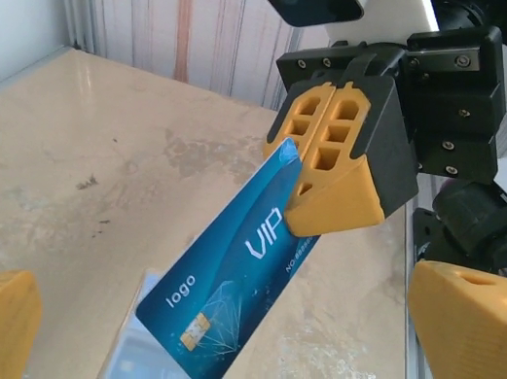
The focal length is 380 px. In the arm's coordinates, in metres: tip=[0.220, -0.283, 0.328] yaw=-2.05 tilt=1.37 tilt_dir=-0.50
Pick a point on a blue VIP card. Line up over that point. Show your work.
Blue VIP card: pixel (229, 292)
Going straight down, the gripper lands at: (202, 367)
Error right in the image ≈ 0.008 m
Error up in the image ≈ 0.021 m
Image right, in the arm's axes = (cos(yaw), sin(yaw)) = (cos(-2.05), sin(-2.05)) = (-0.461, -0.887)
Image up, in the arm's axes = (-sin(yaw), cos(yaw)) = (0.887, -0.461)
Move = error right * image right + error up * image up = 0.008 * (-0.461, -0.887) + 0.021 * (0.887, -0.461) = (0.015, -0.017) m
Goal = tip + move = (0.220, -0.283) + (0.015, -0.017) = (0.235, -0.300) m
Distance to move = sqrt(0.015^2 + (-0.017)^2) = 0.023 m
Lined up before moving (within 0.02 m)? 0.023 >= 0.02, so no
